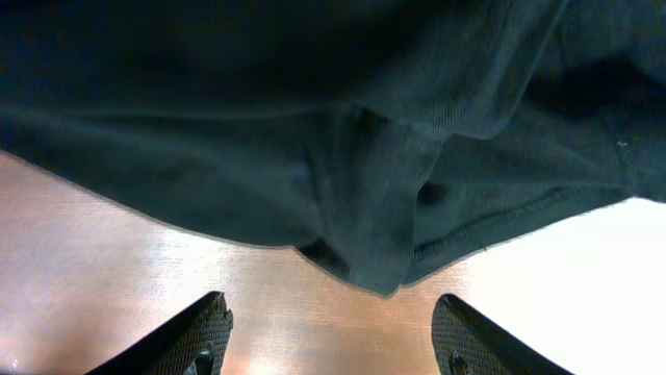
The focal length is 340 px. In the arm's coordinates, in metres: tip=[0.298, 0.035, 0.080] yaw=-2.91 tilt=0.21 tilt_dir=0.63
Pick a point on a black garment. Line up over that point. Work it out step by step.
Black garment: pixel (378, 133)
Going straight down, the gripper lands at: (358, 195)
Offset right in the picture ≈ 0.007 m
Offset up in the picture ≈ 0.028 m
Picture right, in the arm's axes = (cos(yaw), sin(yaw)) = (cos(-2.91), sin(-2.91)) = (-0.973, -0.230)
Picture up, in the arm's axes = (-sin(yaw), cos(yaw)) = (0.230, -0.973)
Move = offset right × picture right + offset up × picture up = 0.007 × (-0.973, -0.230) + 0.028 × (0.230, -0.973) = (0.000, -0.029) m
Target = tip + move = (0.298, 0.035) + (0.000, -0.029) = (0.298, 0.006) m
Distance to move = √(0.000² + (-0.029)²) = 0.029 m
Lined up to begin with (within 0.02 m)? 0.029 ≥ 0.02, so no
